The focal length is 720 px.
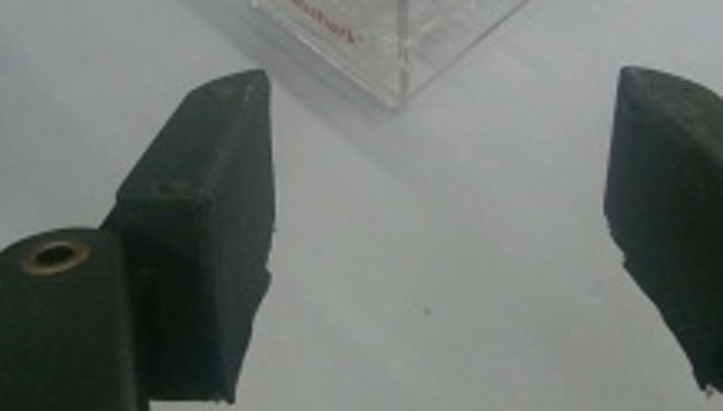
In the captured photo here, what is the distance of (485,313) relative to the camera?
0.648ft

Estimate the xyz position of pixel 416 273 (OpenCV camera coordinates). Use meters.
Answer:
(0.016, 0.019, 0.204)

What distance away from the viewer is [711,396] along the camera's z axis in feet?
0.599

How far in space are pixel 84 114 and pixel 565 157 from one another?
0.513ft

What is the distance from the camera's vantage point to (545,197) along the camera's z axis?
21.5cm

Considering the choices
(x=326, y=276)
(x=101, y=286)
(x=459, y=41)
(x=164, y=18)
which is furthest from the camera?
(x=164, y=18)

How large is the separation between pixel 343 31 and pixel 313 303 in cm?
8.5

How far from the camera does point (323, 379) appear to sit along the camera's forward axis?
0.626 feet

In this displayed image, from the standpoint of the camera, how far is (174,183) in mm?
77

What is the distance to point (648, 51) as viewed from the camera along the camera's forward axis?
0.790 feet

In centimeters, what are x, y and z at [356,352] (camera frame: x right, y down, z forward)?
(-0.1, 3.8, 19.4)

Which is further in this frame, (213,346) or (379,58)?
(379,58)

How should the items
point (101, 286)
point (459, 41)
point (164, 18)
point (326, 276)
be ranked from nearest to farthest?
point (101, 286)
point (326, 276)
point (459, 41)
point (164, 18)

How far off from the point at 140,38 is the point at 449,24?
0.112 metres

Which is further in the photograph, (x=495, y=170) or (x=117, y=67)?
(x=117, y=67)

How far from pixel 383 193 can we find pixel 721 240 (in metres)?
0.143

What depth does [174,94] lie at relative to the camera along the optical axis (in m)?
0.241

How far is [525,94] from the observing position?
234mm

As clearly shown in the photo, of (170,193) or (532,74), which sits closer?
(170,193)

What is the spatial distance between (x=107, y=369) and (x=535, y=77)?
20.2 cm

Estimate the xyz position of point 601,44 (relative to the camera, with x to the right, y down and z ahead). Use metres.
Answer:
(0.084, -0.056, 0.243)

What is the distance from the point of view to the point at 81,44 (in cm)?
25.5
